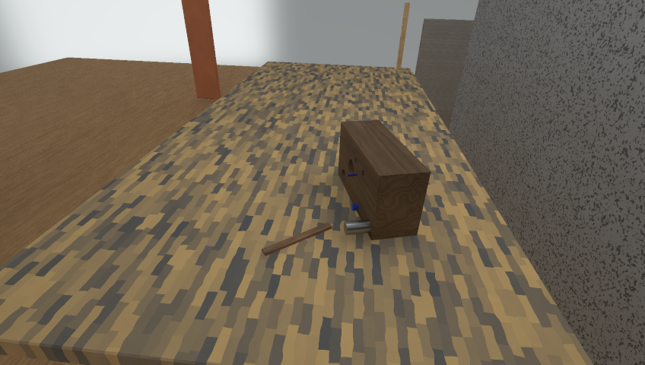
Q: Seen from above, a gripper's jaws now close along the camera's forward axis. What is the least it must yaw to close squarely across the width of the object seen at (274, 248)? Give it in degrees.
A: Approximately 34°
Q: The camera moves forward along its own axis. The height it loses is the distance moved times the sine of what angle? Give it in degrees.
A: Approximately 30°
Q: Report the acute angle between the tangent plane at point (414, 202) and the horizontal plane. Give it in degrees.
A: Approximately 90°
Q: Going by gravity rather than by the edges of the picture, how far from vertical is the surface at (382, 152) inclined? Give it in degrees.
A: Approximately 90°
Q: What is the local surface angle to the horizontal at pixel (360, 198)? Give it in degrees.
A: Approximately 90°
